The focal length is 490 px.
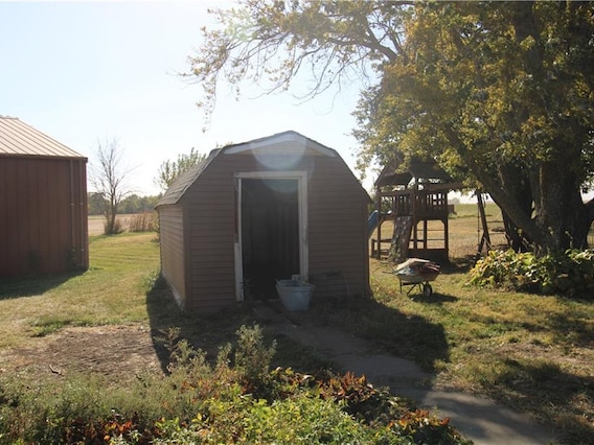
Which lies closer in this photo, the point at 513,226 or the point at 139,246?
the point at 513,226

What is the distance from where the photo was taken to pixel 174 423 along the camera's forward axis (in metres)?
3.29

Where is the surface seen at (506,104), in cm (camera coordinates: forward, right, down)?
(932, 400, -225)

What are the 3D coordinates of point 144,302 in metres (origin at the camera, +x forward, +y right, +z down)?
(10.34, -3.25, 1.71)

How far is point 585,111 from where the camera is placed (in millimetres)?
7667

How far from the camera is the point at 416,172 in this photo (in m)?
16.8

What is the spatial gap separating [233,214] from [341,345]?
338cm

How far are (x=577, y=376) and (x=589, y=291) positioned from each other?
5.11m

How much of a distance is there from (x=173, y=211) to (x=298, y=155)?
9.86 feet

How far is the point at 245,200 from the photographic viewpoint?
43.5 feet

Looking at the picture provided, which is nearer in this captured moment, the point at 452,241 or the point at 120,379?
the point at 120,379

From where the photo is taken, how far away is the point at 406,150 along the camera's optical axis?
42.7ft

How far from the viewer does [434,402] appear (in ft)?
14.8

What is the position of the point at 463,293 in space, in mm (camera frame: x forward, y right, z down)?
(10320, 3528, 1495)

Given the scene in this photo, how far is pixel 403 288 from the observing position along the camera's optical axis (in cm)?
1115

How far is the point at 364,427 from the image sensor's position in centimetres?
348

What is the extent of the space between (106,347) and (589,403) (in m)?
5.91

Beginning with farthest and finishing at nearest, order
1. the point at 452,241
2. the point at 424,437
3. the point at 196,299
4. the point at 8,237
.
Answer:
the point at 452,241
the point at 8,237
the point at 196,299
the point at 424,437

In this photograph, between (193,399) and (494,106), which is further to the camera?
(494,106)

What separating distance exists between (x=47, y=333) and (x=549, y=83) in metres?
8.82

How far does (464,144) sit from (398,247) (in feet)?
22.4

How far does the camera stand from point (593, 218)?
11121 mm

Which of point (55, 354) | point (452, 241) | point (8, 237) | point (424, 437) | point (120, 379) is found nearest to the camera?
point (424, 437)
